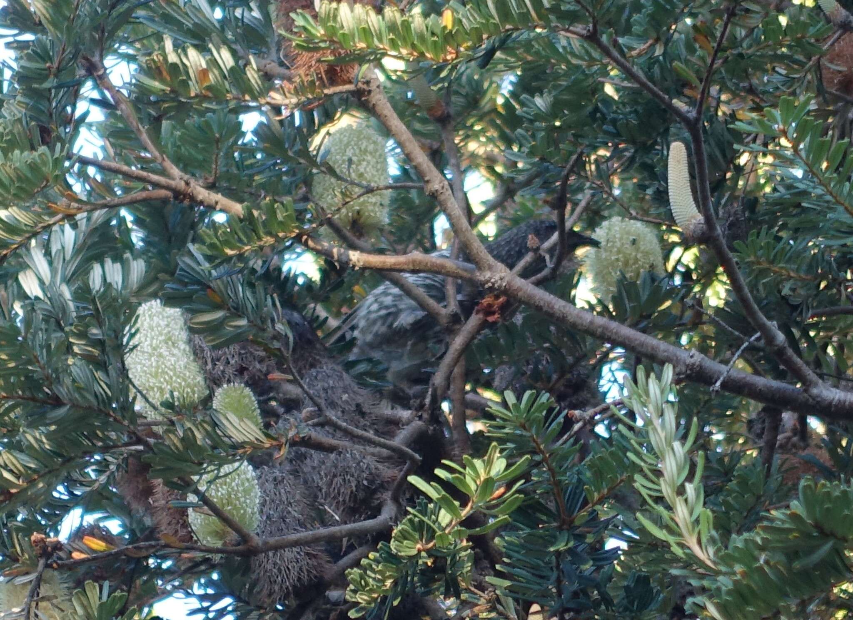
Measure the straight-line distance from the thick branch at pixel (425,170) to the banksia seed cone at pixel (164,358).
22.8 cm
